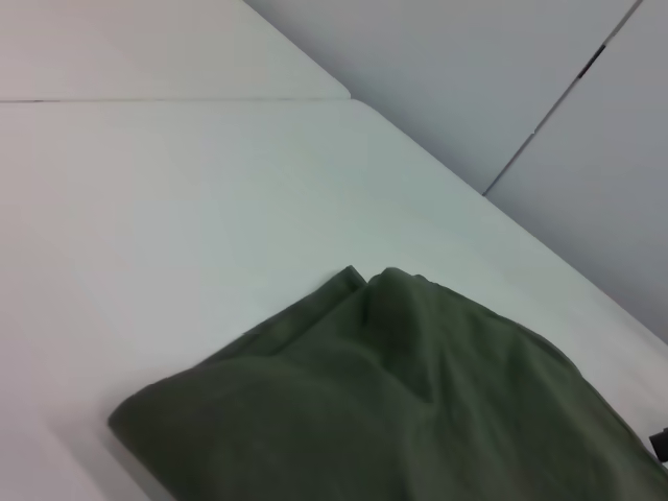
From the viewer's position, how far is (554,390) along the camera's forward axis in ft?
1.22

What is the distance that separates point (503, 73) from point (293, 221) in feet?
1.40

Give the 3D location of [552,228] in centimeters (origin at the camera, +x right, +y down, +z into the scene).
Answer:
(27.7, -3.4, 78.6)

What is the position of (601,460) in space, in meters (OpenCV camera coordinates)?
(0.145, 0.109, 0.340)

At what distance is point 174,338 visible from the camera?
311 mm

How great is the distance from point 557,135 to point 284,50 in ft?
1.13

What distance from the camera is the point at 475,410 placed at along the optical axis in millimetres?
339

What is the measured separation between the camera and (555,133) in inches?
29.76

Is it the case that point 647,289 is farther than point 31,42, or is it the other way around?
point 647,289

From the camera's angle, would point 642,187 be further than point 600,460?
Yes

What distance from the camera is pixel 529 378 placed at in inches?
14.75

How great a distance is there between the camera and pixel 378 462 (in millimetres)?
268

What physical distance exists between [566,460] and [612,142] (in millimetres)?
501

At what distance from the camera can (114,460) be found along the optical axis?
0.24m

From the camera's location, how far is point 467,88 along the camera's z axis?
79.0 cm

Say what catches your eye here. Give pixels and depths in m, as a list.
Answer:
- white table (187, 208): 0.406 m

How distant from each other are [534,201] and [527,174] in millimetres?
35

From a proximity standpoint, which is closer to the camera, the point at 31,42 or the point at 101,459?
the point at 101,459
